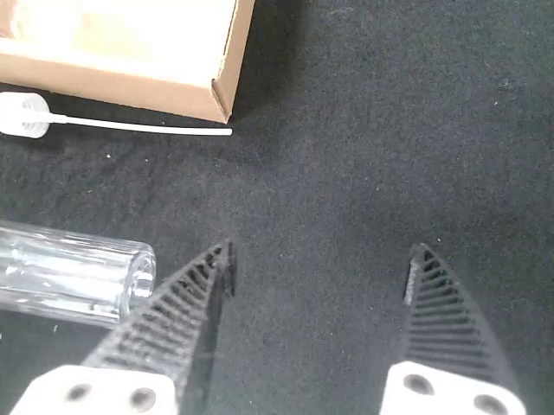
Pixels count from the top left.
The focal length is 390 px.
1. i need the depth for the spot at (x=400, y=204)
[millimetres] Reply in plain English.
The spot at (x=400, y=204) is at a depth of 202 mm.
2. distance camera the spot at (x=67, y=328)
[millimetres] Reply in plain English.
From where the picture was taken, the spot at (x=67, y=328) is about 207 mm away.
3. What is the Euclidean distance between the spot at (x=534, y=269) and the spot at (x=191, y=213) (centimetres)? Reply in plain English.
The distance of the spot at (x=534, y=269) from the spot at (x=191, y=213) is about 17.6 cm.
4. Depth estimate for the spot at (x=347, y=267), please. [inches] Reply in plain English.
Looking through the camera, the spot at (x=347, y=267) is about 7.9 in away.
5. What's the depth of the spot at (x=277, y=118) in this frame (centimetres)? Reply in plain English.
The range from the camera to the spot at (x=277, y=118) is 21.1 cm.
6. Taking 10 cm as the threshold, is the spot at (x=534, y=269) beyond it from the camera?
Yes
